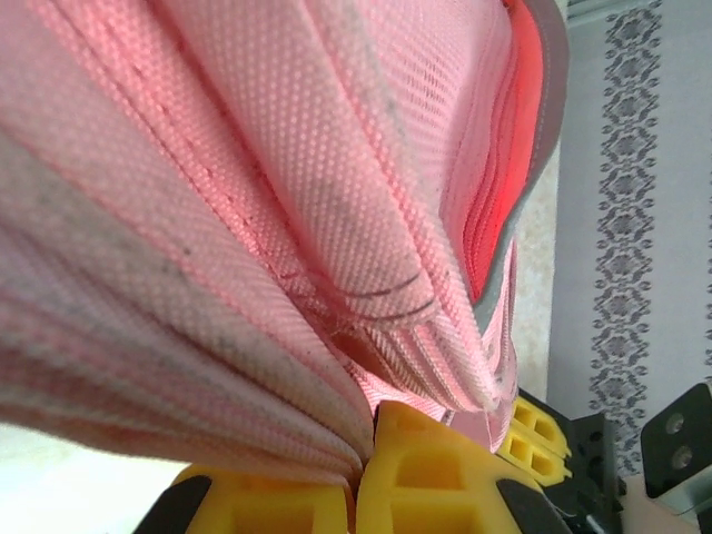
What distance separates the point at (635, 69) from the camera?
About 0.651 m from the camera.

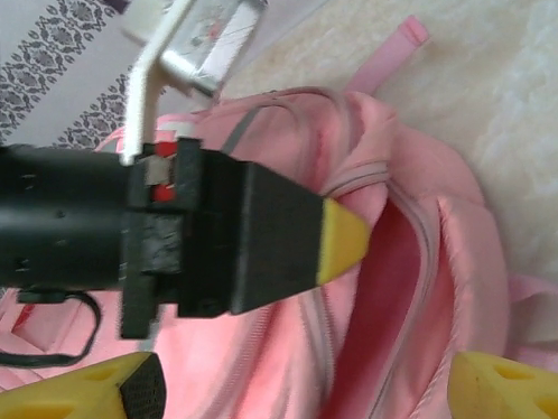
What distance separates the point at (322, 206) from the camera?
About 0.175 m from the camera.

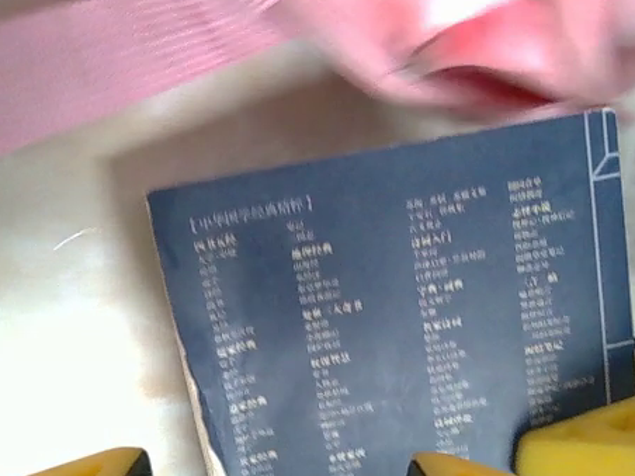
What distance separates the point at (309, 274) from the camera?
About 0.145 m from the camera.

